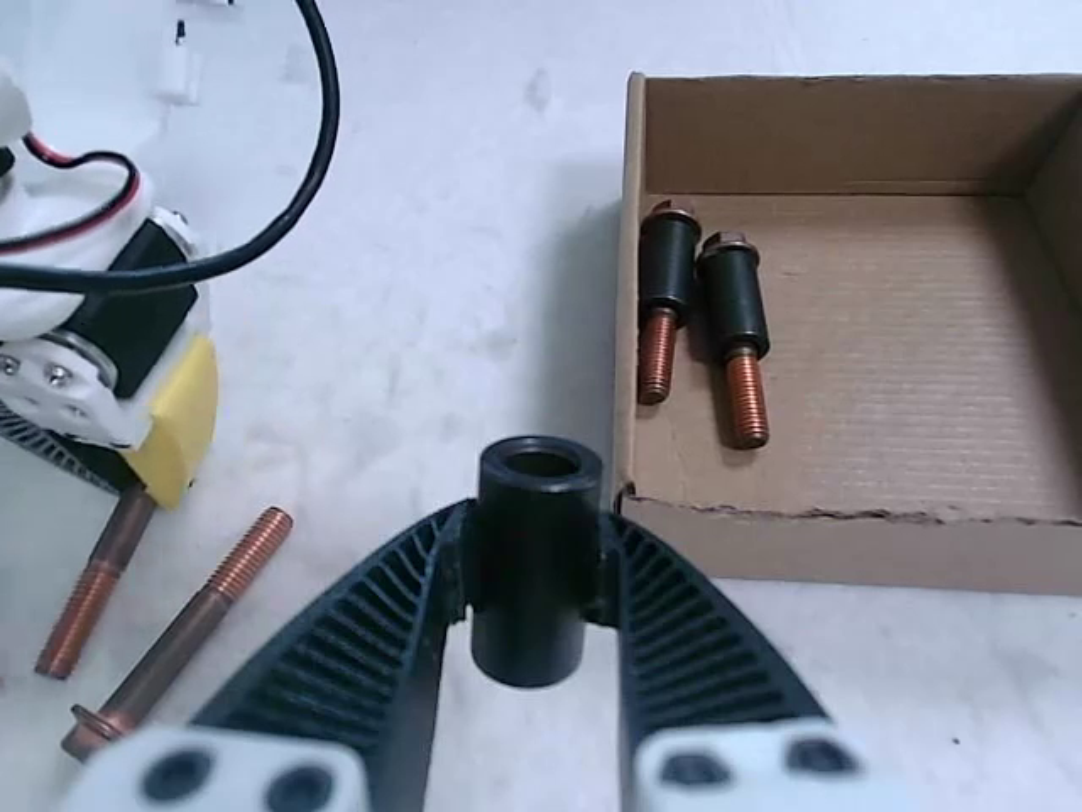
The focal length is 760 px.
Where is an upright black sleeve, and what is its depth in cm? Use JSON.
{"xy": [538, 576], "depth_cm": 12.0}
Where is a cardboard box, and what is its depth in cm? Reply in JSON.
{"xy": [846, 525], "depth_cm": 17.3}
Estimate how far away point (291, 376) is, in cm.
25.3
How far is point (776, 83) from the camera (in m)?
0.244
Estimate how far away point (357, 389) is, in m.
0.250
